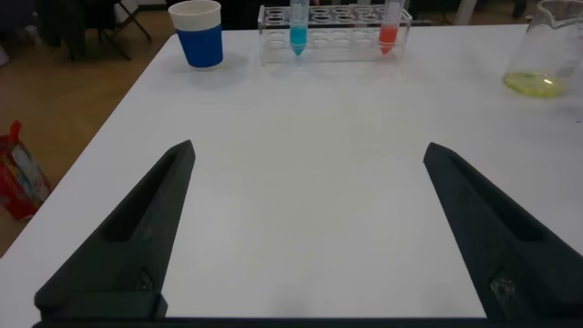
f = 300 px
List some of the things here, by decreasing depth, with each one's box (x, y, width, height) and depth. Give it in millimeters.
1. clear plastic tube rack: [258, 5, 154, 59], 560 mm
2. tube with red liquid: [379, 0, 25, 55], 479 mm
3. tube with blue liquid: [290, 0, 20, 56], 464 mm
4. blue and white paper cup: [169, 0, 54, 68], 424 mm
5. glass beaker: [503, 0, 80, 97], 370 mm

